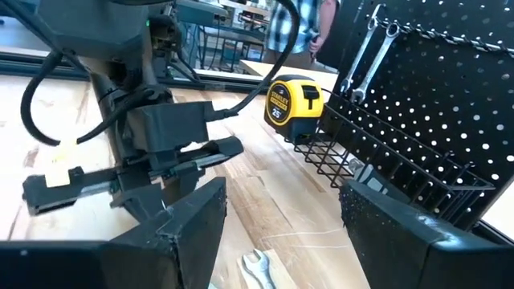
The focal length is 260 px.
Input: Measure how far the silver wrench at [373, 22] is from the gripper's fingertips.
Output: 16in, roughly.
